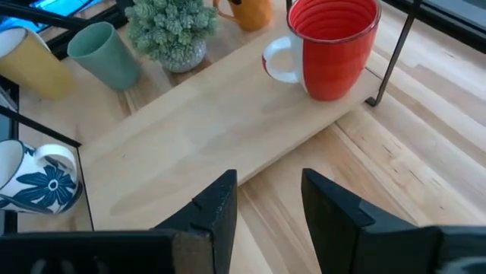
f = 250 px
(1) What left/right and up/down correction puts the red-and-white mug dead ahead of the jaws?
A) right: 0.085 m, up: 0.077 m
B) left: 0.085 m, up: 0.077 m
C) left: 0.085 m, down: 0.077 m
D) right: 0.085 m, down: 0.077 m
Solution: A
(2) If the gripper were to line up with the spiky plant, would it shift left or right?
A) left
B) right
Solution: A
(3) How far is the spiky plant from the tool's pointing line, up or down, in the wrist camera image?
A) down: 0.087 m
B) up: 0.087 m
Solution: B
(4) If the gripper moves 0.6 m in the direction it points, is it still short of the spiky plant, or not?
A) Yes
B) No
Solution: B
